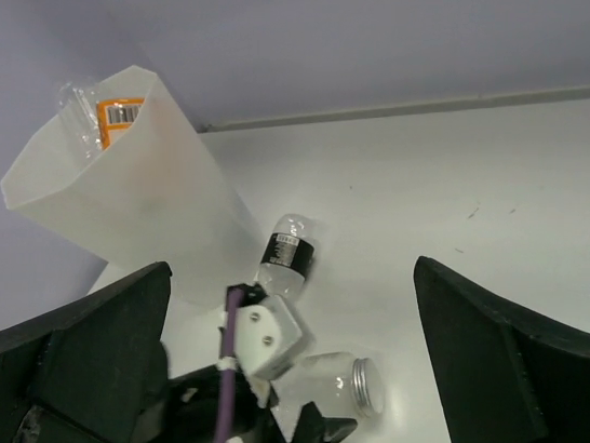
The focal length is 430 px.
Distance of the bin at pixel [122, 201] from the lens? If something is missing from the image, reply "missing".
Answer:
17.2 in
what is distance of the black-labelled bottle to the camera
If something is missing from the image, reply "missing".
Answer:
21.2 in
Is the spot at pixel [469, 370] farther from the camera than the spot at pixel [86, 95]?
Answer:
no
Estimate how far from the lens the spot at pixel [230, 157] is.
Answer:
33.9 in
